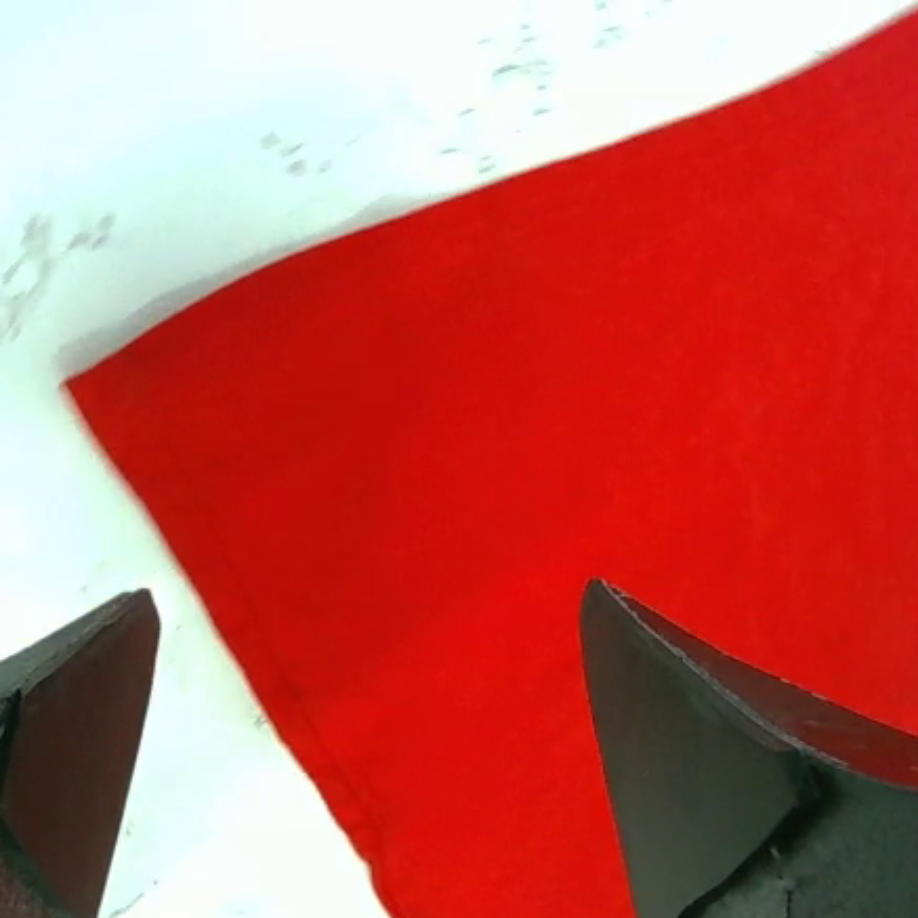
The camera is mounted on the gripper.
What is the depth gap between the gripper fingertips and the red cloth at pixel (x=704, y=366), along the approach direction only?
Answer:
0.159 m.
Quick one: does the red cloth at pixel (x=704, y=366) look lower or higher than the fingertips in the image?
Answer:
Higher.
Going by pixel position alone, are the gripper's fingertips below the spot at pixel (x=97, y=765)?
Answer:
No.
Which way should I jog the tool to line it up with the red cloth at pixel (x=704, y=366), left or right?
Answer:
Right.
